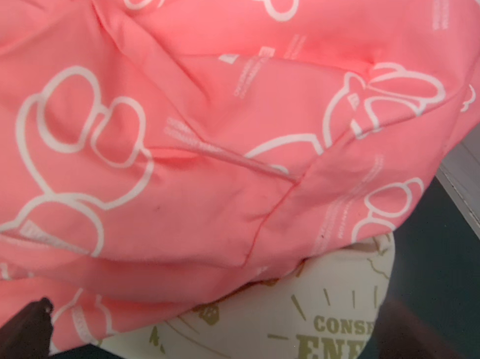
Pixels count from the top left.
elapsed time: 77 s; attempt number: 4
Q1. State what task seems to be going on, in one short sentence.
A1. The gripper seems to be handling or about to pick up fabric items.

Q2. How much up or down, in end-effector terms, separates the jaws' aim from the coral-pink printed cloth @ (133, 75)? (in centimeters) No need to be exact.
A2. Up 5 cm

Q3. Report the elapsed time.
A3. 77 s

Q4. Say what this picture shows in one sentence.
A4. A crumpled coral-pink fabric with white line drawings lies over a cream-coloured item printed with olive-green lettering.

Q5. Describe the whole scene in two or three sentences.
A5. A wrinkled coral-pink fabric printed with white rounded outlines and small text fills most of the view. Beneath it is a cream item with olive-green print, partly hidden, on a dark surface. Blurry dark shapes, probably gripper fingers, appear at the two lower corners.

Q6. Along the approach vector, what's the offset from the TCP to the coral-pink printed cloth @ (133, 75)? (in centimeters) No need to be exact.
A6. 4 cm

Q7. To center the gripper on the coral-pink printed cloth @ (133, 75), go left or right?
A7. Left

